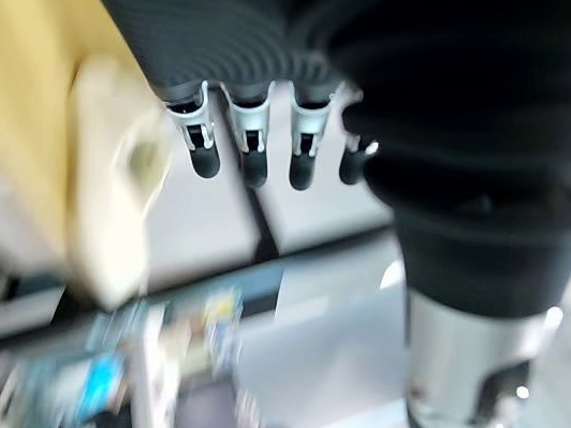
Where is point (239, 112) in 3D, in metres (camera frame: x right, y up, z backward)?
(-0.025, 0.056, -0.193)

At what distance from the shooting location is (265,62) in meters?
0.074

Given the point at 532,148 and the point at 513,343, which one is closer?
the point at 532,148

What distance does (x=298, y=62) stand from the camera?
0.071 metres

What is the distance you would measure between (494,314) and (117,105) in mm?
327

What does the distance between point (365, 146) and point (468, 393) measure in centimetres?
9.5

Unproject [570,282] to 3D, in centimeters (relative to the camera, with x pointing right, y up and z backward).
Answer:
(5.3, -1.3, -5.9)

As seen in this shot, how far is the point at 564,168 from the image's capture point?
0.049m

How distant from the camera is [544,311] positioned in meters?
0.063

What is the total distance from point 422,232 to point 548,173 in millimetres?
21

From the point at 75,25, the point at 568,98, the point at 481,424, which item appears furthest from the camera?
the point at 75,25

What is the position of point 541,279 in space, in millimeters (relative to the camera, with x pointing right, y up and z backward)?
(46, -12, -57)

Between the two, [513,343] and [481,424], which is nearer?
[513,343]

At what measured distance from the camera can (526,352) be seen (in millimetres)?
76

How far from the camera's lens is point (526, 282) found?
0.191ft

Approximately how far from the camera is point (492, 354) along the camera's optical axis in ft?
0.276

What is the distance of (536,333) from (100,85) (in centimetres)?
34.8

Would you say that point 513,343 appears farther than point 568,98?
Yes

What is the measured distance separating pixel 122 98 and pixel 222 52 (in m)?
0.282

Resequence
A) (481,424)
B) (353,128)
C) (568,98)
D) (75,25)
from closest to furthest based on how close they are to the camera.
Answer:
(568,98) → (353,128) → (481,424) → (75,25)

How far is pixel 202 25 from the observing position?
6.5 centimetres

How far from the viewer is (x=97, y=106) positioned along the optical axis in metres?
0.300

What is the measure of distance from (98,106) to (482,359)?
1.074 feet
